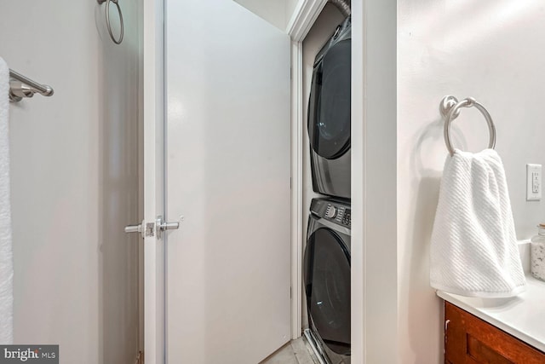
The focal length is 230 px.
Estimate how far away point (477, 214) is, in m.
0.596
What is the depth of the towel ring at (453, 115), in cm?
65.1
